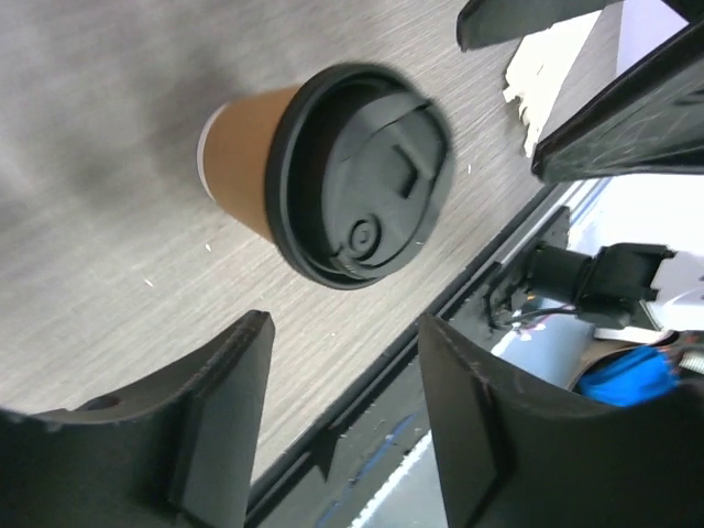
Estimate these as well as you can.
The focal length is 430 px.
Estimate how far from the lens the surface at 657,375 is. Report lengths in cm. Roughly 76.9 centimetres from the viewpoint.
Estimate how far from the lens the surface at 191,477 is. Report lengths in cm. Roughly 7.4 centimetres from the viewpoint.
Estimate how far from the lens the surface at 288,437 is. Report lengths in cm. Roughly 31.8 centimetres from the viewpoint.
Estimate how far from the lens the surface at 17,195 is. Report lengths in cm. Roughly 16.8 centimetres from the viewpoint.
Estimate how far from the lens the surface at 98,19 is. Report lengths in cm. Roughly 17.0 centimetres from the viewpoint.
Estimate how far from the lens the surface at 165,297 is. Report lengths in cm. Roughly 22.2 centimetres from the viewpoint.
